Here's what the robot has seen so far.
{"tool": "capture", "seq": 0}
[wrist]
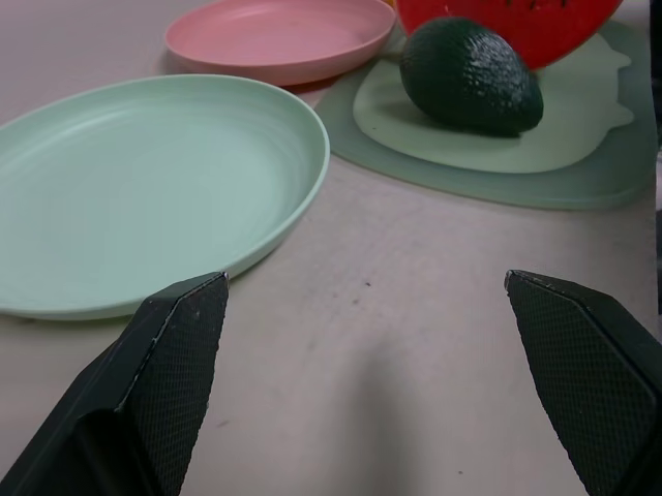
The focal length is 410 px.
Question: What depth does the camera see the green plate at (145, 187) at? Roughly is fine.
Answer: 22 centimeters

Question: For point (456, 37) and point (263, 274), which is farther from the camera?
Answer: Point (456, 37)

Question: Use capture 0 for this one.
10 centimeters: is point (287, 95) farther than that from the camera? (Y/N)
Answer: Y

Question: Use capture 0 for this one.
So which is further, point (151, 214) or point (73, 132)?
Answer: Point (73, 132)

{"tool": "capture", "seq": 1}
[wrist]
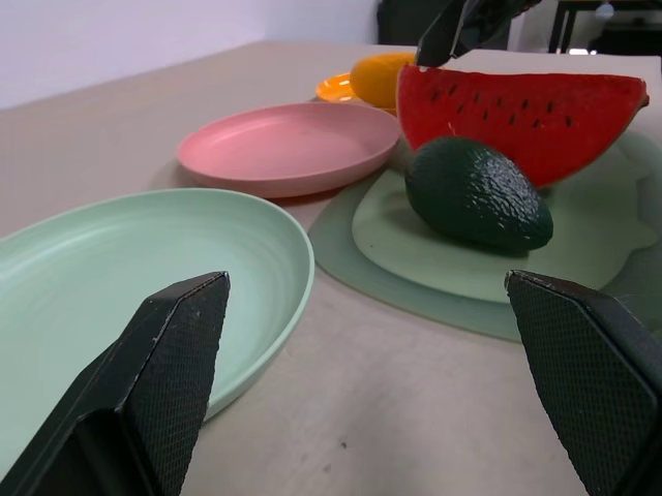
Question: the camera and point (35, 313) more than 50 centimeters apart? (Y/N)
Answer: N

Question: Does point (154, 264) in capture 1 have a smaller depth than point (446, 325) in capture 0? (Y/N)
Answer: N

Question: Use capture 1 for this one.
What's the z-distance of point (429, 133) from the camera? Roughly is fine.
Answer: 29 centimeters

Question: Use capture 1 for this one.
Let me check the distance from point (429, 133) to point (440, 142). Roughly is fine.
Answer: 6 centimeters

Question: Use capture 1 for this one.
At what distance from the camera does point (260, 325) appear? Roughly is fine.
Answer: 19 centimeters

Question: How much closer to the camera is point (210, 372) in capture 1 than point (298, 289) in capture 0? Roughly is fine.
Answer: 9 centimeters

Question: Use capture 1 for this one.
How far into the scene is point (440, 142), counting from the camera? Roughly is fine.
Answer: 23 centimeters

